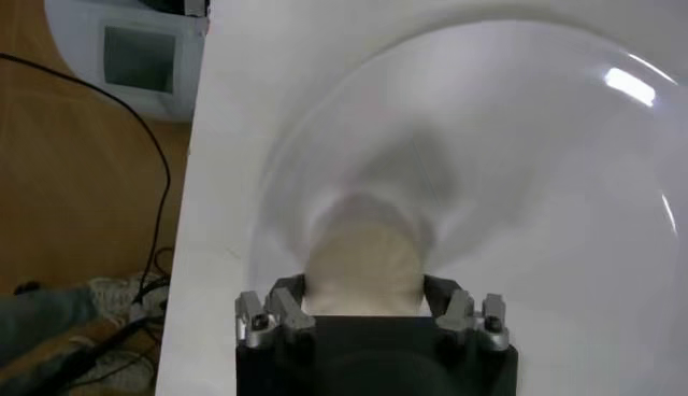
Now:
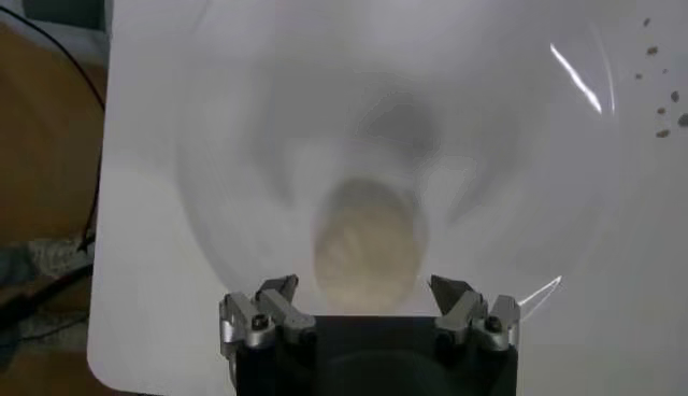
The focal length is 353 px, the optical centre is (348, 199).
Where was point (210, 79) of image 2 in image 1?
[287, 199]
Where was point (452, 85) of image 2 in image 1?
[551, 201]
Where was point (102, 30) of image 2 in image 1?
[169, 92]
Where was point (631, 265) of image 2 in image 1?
out of view
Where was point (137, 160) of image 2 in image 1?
[207, 274]
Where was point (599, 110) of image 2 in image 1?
out of view
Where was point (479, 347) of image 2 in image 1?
on the gripper
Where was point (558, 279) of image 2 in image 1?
out of view
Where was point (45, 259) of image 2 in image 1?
[104, 301]
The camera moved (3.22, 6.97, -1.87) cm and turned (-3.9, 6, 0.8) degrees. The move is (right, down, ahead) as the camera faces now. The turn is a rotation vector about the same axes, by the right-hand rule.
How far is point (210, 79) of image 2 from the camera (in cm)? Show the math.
Match in image 1: (287, 199)
Lens distortion: small
With the camera's turn undone = (287, 199) rotated by (3.9, -6, -0.8) degrees = (248, 176)
Disparity in y = 176 - 79 = 97 px
Pixels from centre = 176 - 199 = -23 px
Depth = (focal length × move down - pixels from centre × move ahead) / disparity = (353 × 6.97 - (-23) × (-1.87)) / 97 = (2460.41 - 43.01) / 97 = 2417.4 / 97 = 24.9 cm
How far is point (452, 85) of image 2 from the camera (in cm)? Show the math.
Match in image 1: (551, 201)
Lens distortion: small
With the camera's turn undone = (551, 201) rotated by (3.9, -6, -0.8) degrees = (505, 175)
Disparity in y = 175 - 85 = 90 px
Pixels from centre = 175 - 199 = -24 px
Depth = (focal length × move down - pixels from centre × move ahead) / disparity = (353 × 6.97 - (-24) × (-1.87)) / 90 = (2460.41 - 44.88) / 90 = 2415.53 / 90 = 26.8 cm
